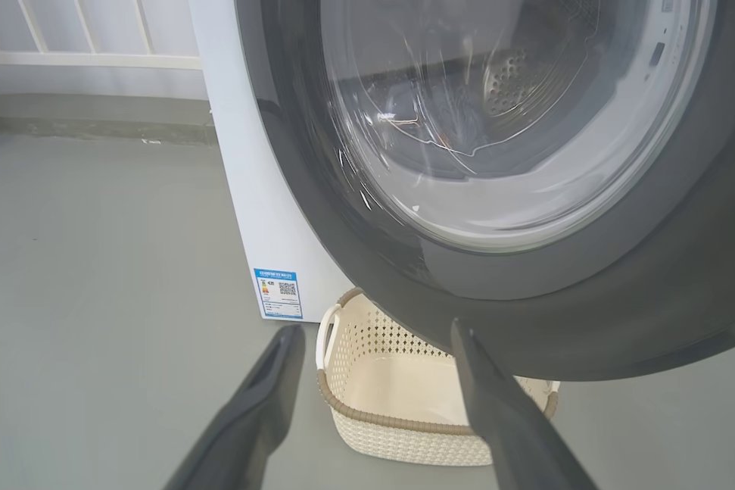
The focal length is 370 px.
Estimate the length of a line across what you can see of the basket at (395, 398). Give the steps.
True size ~ 23.2 cm
Edges: (353, 290), (421, 463)
Size in the image = sqrt((421 - 353)**2 + (463 - 290)**2) = 186 px
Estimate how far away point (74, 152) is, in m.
1.090
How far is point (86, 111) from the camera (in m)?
1.109
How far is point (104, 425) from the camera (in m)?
0.492
